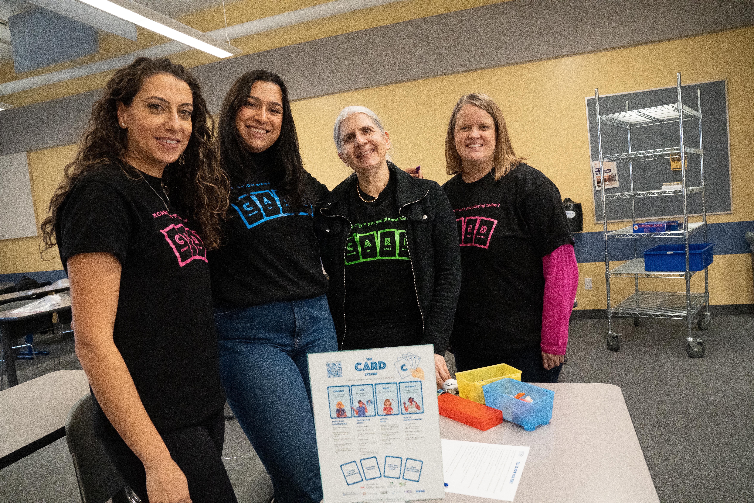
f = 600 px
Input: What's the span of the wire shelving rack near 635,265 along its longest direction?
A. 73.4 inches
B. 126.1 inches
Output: A
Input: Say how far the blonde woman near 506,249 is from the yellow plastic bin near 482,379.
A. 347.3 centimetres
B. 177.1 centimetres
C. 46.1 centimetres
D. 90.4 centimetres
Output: C
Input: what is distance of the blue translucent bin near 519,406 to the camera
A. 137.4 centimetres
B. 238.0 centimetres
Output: A
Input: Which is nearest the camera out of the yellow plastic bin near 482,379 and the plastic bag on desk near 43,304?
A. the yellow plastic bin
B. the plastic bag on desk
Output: A
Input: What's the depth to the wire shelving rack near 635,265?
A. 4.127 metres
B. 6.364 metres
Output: A
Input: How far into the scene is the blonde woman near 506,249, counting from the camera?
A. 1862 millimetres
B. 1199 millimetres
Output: A
